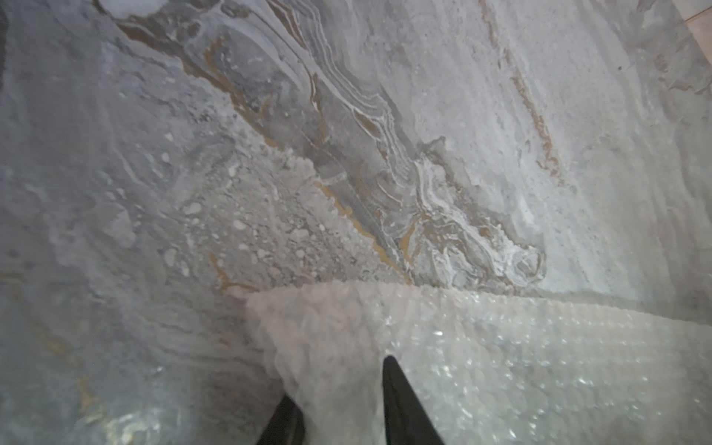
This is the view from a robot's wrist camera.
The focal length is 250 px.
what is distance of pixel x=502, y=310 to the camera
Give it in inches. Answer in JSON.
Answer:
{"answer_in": 5.1}
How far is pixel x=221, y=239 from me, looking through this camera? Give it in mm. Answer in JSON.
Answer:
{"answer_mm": 90}
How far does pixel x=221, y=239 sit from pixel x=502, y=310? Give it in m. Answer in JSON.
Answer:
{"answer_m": 0.136}
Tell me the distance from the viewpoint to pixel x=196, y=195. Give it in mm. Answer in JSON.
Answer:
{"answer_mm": 88}
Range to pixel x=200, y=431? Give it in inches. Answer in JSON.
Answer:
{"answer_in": 3.3}
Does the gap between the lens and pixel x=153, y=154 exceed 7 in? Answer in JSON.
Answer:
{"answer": false}
